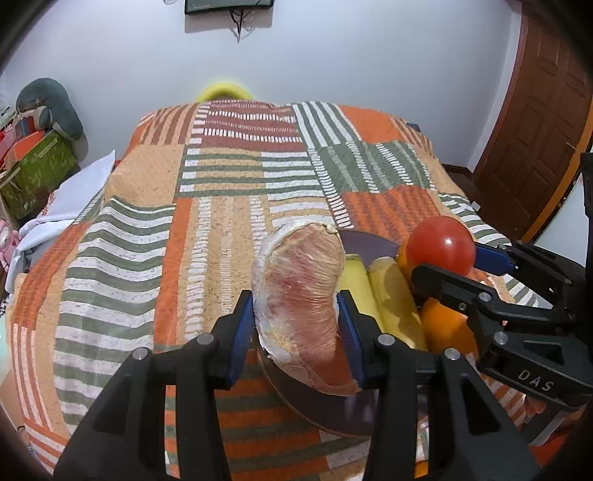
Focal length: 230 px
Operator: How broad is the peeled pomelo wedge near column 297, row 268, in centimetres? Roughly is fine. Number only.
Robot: 4
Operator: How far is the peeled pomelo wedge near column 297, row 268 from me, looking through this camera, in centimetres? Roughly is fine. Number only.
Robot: 10
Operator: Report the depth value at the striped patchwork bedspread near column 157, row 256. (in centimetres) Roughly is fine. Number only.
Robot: 20
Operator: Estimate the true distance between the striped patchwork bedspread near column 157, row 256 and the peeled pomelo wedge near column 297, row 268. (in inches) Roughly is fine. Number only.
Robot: 7
